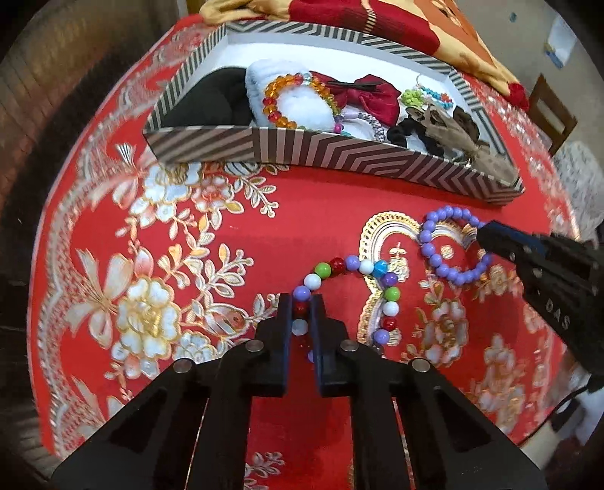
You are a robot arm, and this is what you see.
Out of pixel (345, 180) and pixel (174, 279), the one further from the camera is pixel (345, 180).
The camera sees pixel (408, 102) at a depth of 190 mm.
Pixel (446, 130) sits 147 mm from the camera.
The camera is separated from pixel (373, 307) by 133 mm.
